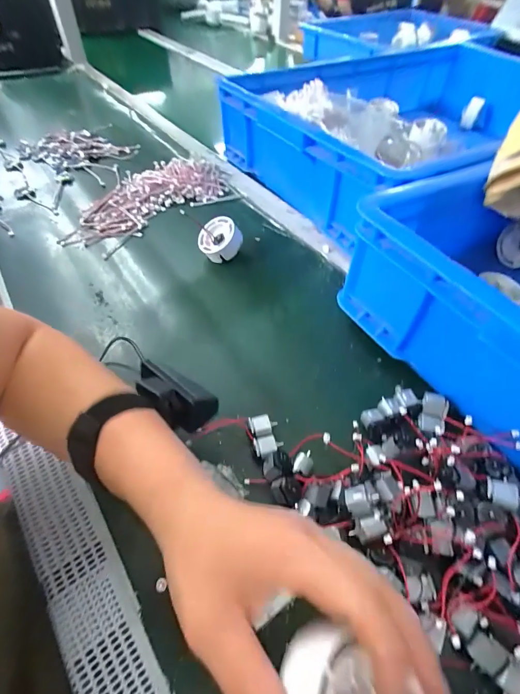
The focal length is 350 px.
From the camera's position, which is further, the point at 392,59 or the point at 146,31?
the point at 146,31

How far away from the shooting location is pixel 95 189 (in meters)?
0.596

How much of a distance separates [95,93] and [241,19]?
87.7cm

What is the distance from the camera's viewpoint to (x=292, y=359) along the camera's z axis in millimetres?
401

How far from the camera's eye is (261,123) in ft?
1.645

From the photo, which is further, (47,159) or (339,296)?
(47,159)

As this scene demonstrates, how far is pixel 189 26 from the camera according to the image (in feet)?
4.942

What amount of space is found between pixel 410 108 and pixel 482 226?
53.3 cm

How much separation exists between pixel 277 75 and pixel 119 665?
30.99 inches

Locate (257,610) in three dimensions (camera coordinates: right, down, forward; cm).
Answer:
(-0.1, 10.5, 14.0)

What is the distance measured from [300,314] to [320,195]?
218 mm

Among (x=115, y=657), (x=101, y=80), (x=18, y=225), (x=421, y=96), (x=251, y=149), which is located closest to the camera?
(x=115, y=657)

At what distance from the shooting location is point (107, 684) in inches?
8.97

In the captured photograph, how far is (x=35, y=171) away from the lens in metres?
0.619

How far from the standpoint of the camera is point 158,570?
0.877ft

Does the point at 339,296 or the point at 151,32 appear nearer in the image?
the point at 339,296

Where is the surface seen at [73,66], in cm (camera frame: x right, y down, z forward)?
(-50.5, -75.8, 94.3)

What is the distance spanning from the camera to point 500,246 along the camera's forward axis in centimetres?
46.0

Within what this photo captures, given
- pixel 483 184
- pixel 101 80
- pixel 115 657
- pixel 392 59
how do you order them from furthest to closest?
pixel 101 80 → pixel 392 59 → pixel 483 184 → pixel 115 657

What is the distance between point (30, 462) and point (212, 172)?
0.506 m

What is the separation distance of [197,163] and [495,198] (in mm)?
461

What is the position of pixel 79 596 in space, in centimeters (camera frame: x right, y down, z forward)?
(-13.1, 18.1, 25.4)

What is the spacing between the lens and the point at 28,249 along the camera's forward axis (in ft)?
1.632
